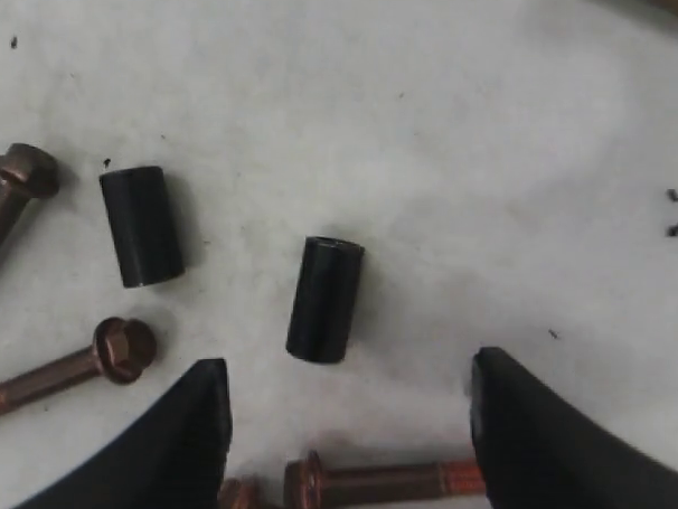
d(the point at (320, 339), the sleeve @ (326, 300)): 11 mm
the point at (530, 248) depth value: 159 mm
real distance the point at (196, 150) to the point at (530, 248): 103 mm
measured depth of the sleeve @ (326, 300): 151 mm
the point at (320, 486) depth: 162 mm
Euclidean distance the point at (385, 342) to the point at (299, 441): 40 mm
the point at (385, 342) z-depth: 165 mm
